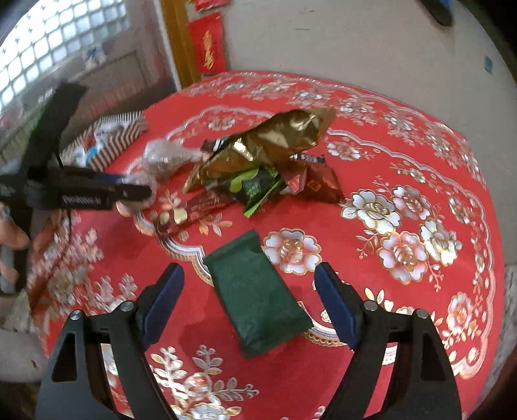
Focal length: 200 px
From the image, the width of the gold wrapper near (293, 131) is estimated at four centimetres.
In this image, the depth of the plain dark green packet is roughly thirteen centimetres.
The distance between the lens and the striped box is thirty-one centimetres.
